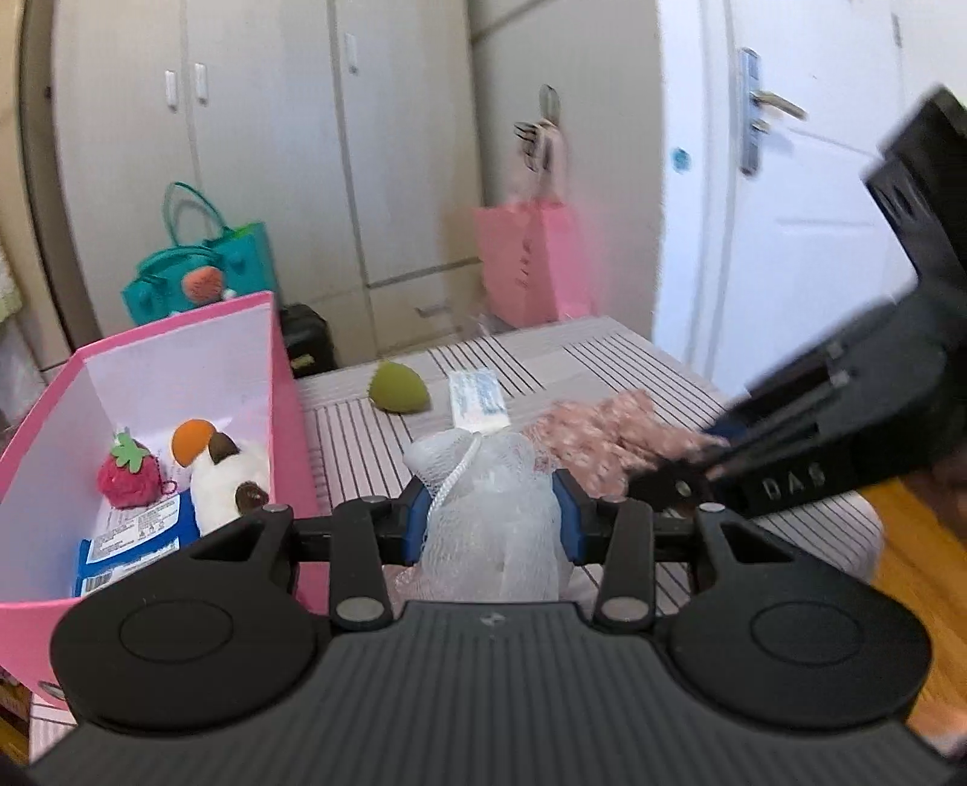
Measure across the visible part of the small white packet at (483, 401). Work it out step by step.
Actual span ≈ 4.1 cm
Edges: (450, 405), (503, 399)
Apparent span = √((503 - 450)² + (405 - 399)²) = 53 px
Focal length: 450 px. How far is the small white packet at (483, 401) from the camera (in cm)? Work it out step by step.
Depth = focal length × actual span / apparent span = 450 × 4.1 / 53 = 34.8 cm
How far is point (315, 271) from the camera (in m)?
1.018
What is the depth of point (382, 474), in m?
0.312
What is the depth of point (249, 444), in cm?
22.9
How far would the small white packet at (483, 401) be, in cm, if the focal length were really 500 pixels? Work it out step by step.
Depth = focal length × actual span / apparent span = 500 × 4.1 / 53 = 38.7 cm
